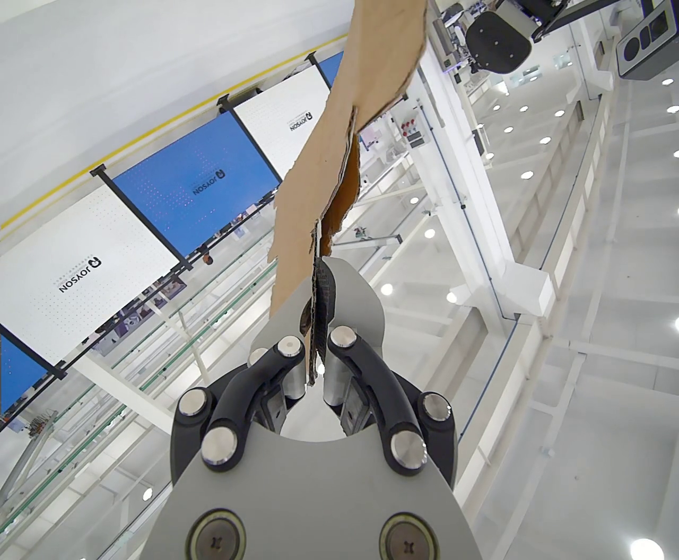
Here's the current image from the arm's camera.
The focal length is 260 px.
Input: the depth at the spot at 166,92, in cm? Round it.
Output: 178 centimetres.
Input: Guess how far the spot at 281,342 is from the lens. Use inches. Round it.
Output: 3 inches.
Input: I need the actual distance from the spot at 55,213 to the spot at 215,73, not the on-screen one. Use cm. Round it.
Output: 175 centimetres.
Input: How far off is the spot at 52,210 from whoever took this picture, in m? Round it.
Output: 2.03 metres.
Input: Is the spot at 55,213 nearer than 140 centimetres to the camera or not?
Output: No.
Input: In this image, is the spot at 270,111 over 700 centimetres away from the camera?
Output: No.
